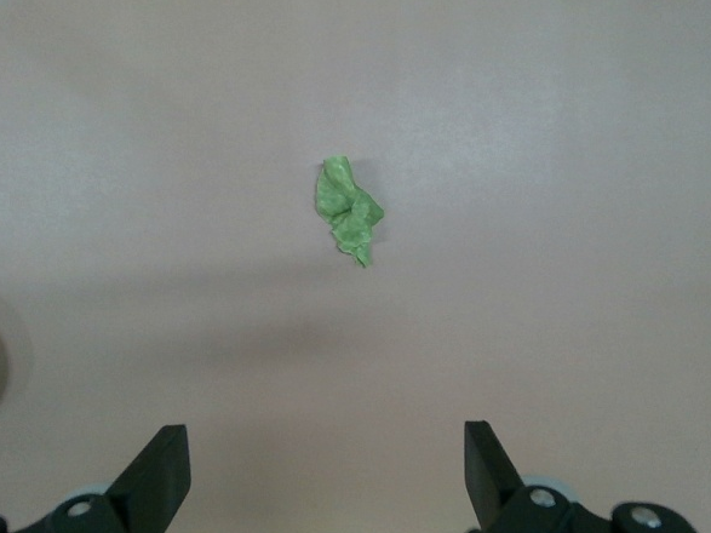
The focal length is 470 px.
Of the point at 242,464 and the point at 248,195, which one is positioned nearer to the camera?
the point at 248,195

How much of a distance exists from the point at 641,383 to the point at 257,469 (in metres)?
0.541

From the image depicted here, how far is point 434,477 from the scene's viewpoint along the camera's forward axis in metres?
0.659

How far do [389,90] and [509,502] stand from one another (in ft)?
1.781

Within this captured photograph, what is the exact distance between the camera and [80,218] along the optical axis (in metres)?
0.616

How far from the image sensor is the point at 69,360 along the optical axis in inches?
25.56

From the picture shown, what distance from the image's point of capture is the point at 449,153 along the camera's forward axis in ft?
1.929

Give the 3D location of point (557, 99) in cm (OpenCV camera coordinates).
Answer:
(25.1, -20.7, 57.2)

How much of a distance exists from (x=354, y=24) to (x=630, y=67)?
34.2cm

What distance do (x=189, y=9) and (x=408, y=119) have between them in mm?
303

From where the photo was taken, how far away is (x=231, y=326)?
24.92 inches

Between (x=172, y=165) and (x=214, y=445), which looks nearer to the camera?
(x=172, y=165)

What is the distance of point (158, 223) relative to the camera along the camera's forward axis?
614mm

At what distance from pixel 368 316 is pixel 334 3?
39.5 centimetres

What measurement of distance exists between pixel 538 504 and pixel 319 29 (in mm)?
586

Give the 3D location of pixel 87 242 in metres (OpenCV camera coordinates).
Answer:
(-0.356, -0.032, 0.621)

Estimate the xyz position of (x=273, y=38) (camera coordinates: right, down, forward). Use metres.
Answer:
(-0.102, -0.282, 0.572)

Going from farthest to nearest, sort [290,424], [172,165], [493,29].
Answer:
[290,424] > [172,165] > [493,29]

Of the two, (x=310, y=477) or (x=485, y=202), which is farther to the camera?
(x=310, y=477)

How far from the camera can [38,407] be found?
66.3cm

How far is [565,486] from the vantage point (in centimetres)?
65.3

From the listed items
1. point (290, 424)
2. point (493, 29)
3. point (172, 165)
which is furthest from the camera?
point (290, 424)

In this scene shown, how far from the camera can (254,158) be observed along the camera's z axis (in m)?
0.597
